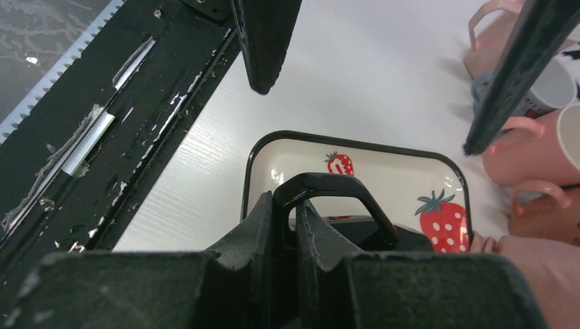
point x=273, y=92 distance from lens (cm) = 35
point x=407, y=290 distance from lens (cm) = 3
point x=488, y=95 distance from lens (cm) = 8
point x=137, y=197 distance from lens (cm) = 29
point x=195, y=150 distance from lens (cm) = 31
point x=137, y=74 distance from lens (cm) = 31
